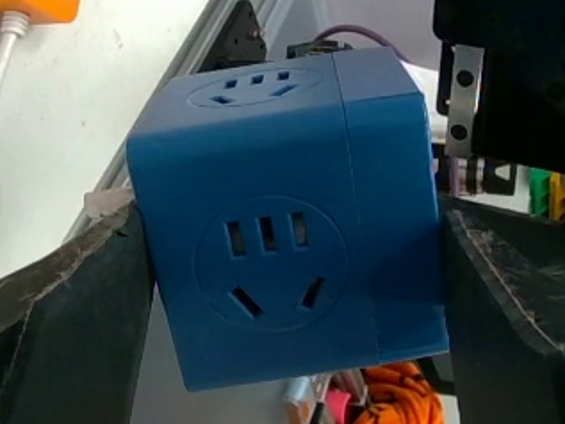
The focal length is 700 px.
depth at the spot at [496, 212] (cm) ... 22
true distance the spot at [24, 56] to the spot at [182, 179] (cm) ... 31
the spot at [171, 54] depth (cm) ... 55
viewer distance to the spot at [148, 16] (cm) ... 52
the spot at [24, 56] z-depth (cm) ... 41
